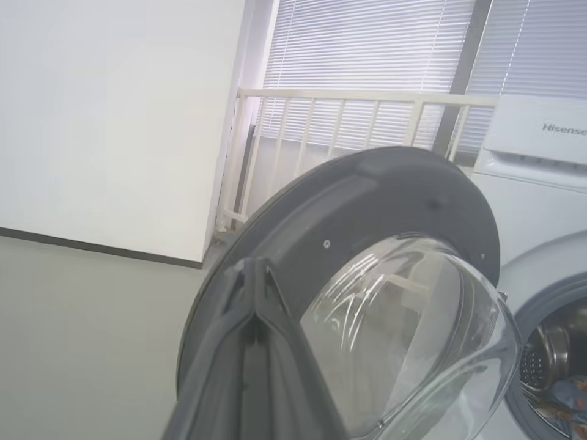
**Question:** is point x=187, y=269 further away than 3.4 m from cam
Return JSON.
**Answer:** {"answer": false}

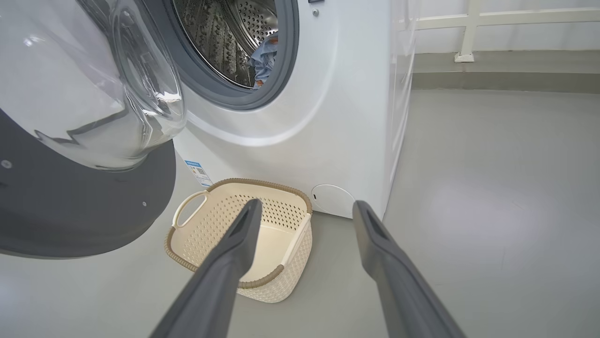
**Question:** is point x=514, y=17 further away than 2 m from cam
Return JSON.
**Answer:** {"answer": false}

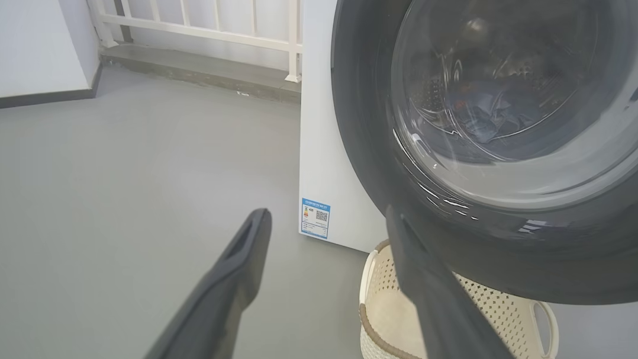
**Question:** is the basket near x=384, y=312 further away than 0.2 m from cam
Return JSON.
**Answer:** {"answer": true}

